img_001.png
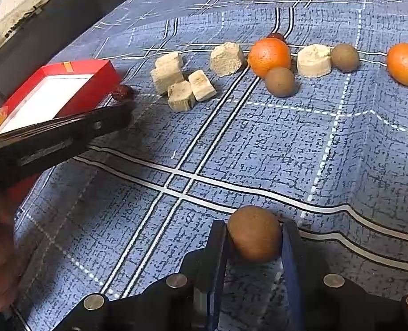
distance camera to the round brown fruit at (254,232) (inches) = 4.1
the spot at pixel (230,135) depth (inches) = 7.1
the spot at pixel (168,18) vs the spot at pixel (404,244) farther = spot at pixel (168,18)
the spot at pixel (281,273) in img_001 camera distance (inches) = 4.4
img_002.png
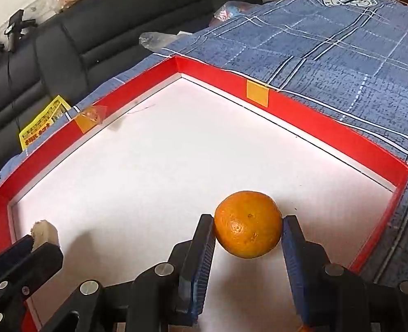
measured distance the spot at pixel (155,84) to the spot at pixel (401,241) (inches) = 10.8
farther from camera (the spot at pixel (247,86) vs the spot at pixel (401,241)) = spot at pixel (247,86)
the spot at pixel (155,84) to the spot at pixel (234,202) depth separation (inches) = 6.3
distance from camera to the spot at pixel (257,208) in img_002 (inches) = 4.3
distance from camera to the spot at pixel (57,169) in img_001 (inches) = 9.3
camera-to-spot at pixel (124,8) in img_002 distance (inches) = 34.6
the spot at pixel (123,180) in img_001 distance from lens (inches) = 7.5
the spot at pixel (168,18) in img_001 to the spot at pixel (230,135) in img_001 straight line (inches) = 12.3
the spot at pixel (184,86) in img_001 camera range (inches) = 8.5
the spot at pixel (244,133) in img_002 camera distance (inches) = 7.9
